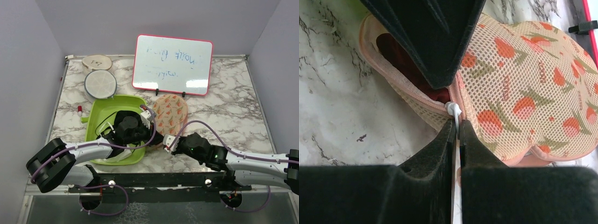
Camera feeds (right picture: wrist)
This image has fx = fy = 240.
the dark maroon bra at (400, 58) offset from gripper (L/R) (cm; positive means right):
-4
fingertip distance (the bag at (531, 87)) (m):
0.09
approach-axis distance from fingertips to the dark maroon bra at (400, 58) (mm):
40
